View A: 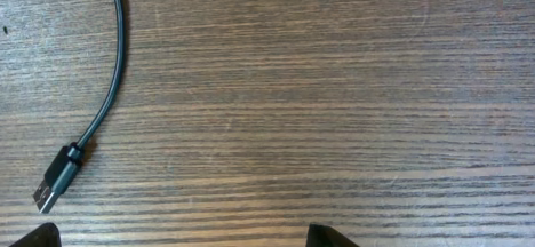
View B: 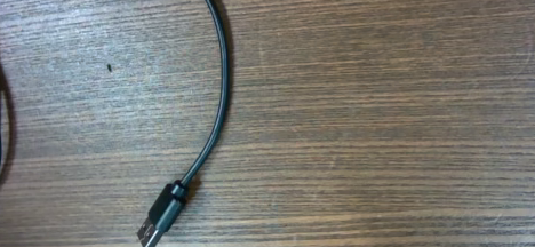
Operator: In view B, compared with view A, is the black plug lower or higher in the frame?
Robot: Lower.
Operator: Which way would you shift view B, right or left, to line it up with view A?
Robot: Left.
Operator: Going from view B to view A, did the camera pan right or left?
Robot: Right.
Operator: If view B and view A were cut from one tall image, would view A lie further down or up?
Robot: Down.
